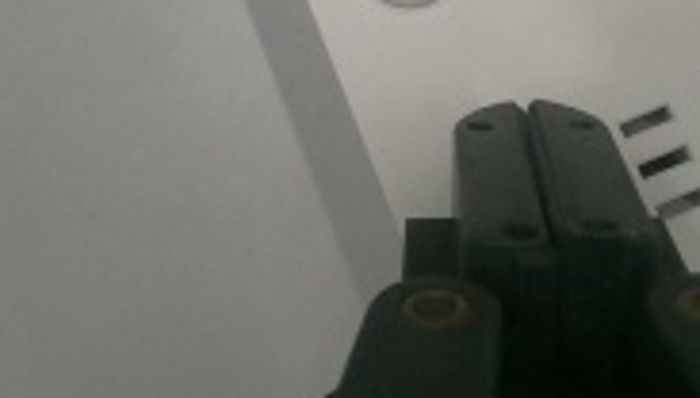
Input: what is distance of the spot at pixel (219, 132) to the camera
I need it in metres.
Output: 0.158
Input: How far does the spot at pixel (495, 147) lie from the point of view of this shot (metres)?
Output: 0.088
Input: Next, the distance between the spot at pixel (323, 269) and the spot at pixel (671, 288). I need it in metres.
Output: 0.091
Input: What's the distance from my viewpoint to the spot at pixel (671, 288) (metres)?
Output: 0.070
Input: How far away from the viewer does the spot at pixel (346, 40) sit (metres)?
Output: 0.124
Input: Estimate the distance from the camera to the spot at pixel (323, 269). I need it in metres.
Output: 0.155
Input: how far away is the spot at pixel (208, 243) from the camera in this shot
I need it in metres.
Output: 0.158
Input: The spot at pixel (682, 208) from the spot at pixel (208, 243), distance (metres)?
Output: 0.085
